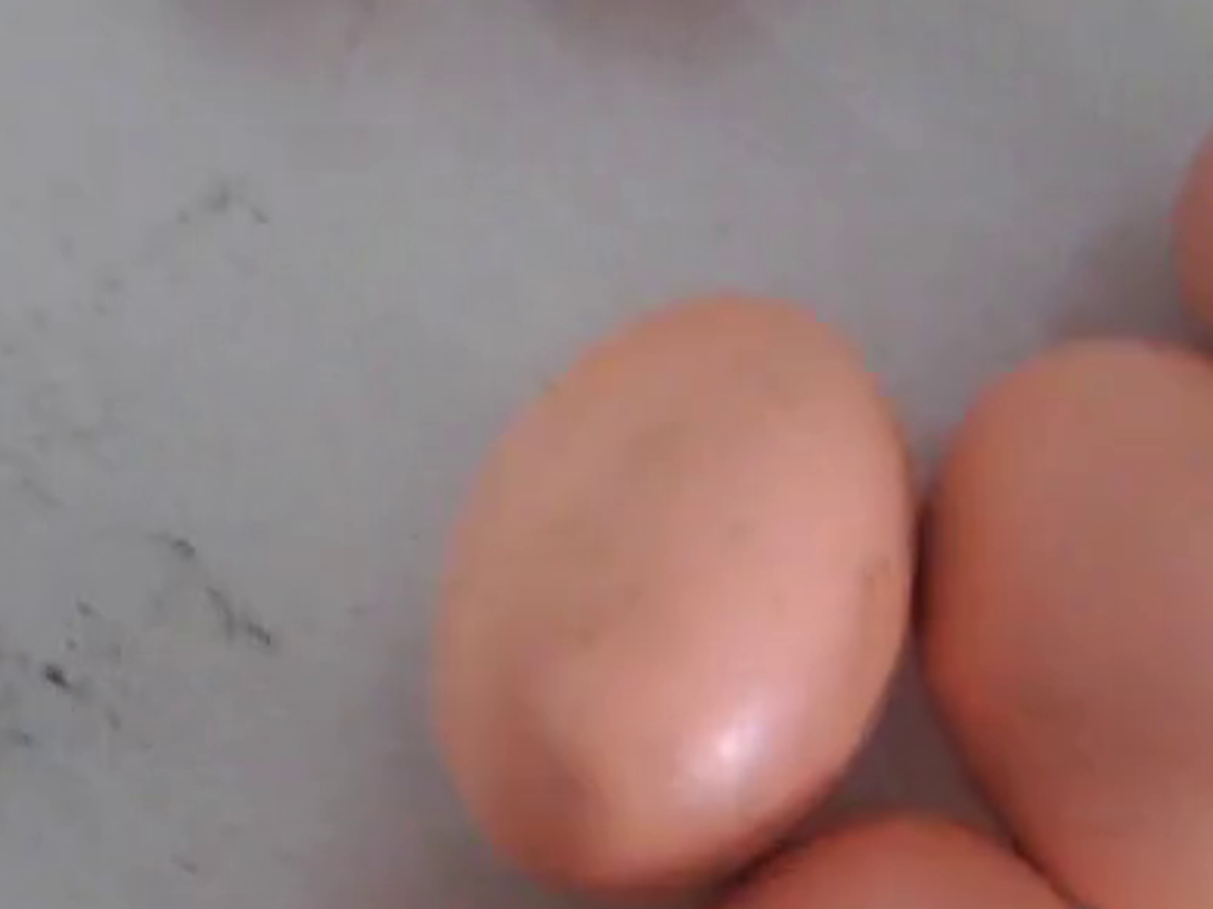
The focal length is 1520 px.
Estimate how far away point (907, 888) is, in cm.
12.9
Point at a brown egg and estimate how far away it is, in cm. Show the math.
Position in the image: (680, 556)
Endpoints: (628, 887), (726, 300)
Apparent size = sqrt((726 - 628)**2 + (887 - 300)**2) = 595 px
True size ~ 5.3 cm
Distance = focal length * true size / apparent size = 1520 * 5.3 / 595 = 13.5 cm
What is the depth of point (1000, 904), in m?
0.13
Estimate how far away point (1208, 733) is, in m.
0.13
